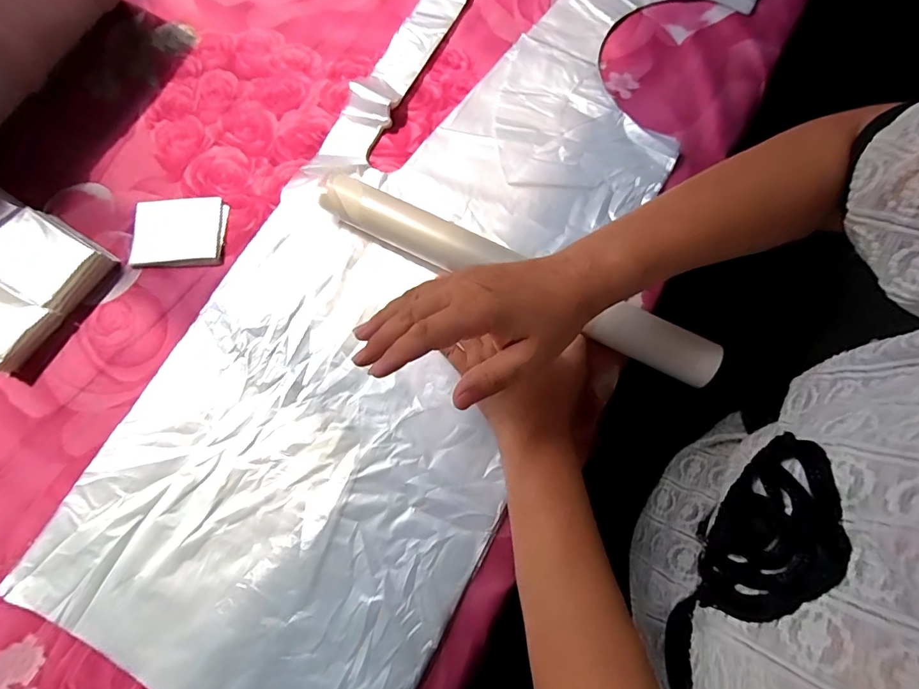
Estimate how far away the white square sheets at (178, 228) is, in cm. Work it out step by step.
Edge pixels: (132, 233), (225, 231)
True size ~ 8.7 cm
Apparent size = sqrt((225 - 132)**2 + (233 - 231)**2) = 93 px
Focal length ~ 450 px
Depth = focal length * true size / apparent size = 450 * 8.7 / 93 = 42.1 cm
